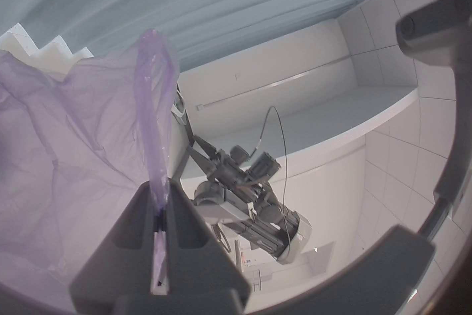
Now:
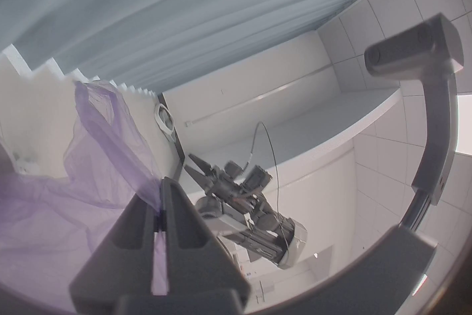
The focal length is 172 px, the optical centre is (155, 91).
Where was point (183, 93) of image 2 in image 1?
[196, 76]
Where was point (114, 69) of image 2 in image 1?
[124, 48]
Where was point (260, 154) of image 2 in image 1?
[270, 141]
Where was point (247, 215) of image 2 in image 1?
[250, 204]
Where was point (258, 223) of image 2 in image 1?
[262, 213]
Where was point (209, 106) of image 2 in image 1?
[221, 91]
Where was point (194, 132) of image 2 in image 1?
[204, 115]
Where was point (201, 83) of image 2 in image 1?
[214, 66]
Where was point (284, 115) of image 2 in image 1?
[298, 105]
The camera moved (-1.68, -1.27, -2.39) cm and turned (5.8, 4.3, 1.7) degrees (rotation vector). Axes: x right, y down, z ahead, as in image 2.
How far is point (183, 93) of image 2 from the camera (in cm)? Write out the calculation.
Match in image 1: (196, 76)
Lens distortion: small
With the camera's turn undone = (196, 76) rotated by (-5.8, -4.3, -1.7) degrees = (182, 93)
Disparity in x = 182 - 183 = -1 px, too small to triangulate
Depth ~ 241.8 cm
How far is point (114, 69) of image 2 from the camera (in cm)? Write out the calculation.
Match in image 1: (124, 48)
Lens distortion: small
With the camera's turn undone = (124, 48) rotated by (-5.8, -4.3, -1.7) degrees = (110, 67)
Disparity in x = 110 - 114 = -4 px, too small to triangulate
Depth ~ 104.6 cm
